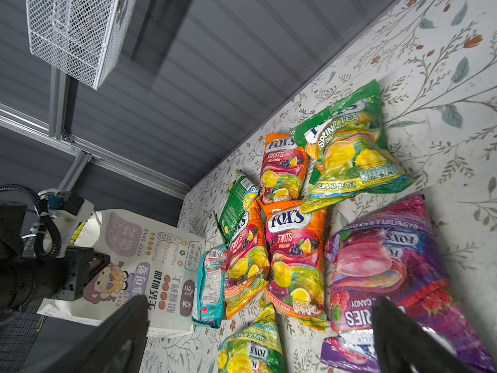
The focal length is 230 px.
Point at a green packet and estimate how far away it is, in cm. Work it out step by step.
Location: (243, 191)
Endpoints: (220, 233), (249, 178)
Apparent size = √((249 - 220)² + (233 - 178)²) = 62 px
True size ≈ 13.3 cm
Depth = focal length · true size / apparent size = 230 · 13.3 / 62 = 49.3 cm
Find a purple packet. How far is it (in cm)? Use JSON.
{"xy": [384, 253], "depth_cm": 21.5}
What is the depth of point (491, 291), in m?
0.177
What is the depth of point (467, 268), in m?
0.192
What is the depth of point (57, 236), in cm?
33.6
